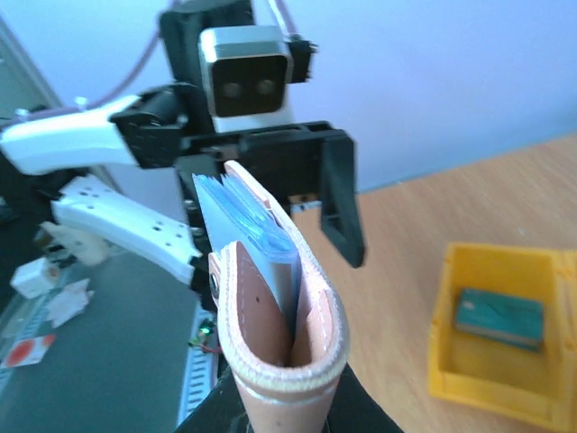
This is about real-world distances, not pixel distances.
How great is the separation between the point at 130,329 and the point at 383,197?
51.4cm

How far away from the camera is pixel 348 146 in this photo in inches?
8.47

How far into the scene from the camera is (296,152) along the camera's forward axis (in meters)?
0.219

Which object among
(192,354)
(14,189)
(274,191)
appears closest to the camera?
(274,191)

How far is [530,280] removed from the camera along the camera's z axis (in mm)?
416

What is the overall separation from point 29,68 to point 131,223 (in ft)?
1.254

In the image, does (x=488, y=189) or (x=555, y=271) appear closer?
(x=555, y=271)

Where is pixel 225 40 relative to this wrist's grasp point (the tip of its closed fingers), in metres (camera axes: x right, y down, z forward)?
(-0.029, -0.117, 0.073)

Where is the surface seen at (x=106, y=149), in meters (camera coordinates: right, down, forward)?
(-0.176, -0.063, 0.346)

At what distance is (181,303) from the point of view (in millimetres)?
611

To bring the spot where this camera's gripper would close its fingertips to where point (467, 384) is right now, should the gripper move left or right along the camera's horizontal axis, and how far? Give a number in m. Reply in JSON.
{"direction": "right", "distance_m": 0.181}

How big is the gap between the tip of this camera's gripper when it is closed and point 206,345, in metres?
0.451

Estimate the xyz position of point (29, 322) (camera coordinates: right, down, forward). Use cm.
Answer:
(-50.6, 21.4, 69.0)

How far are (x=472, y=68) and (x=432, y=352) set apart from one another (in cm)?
54.2

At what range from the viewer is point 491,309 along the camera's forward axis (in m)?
0.424

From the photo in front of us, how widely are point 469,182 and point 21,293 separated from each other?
958 mm

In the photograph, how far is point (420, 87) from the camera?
2.198 feet

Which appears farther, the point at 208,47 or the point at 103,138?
the point at 103,138

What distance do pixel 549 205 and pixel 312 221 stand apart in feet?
1.268

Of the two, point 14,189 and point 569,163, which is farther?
point 569,163

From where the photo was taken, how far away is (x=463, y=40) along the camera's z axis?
0.623 meters

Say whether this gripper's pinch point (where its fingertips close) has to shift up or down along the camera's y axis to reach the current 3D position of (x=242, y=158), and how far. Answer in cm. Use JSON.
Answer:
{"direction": "up", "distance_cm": 6.7}

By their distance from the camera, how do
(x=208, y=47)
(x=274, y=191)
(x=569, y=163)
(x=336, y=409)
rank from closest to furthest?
(x=336, y=409), (x=208, y=47), (x=274, y=191), (x=569, y=163)

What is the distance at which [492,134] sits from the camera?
73.7cm

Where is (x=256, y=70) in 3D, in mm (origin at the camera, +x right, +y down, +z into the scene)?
(-15, -71, 176)

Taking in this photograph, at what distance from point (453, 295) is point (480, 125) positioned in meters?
0.446

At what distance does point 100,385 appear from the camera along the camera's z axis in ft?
1.728
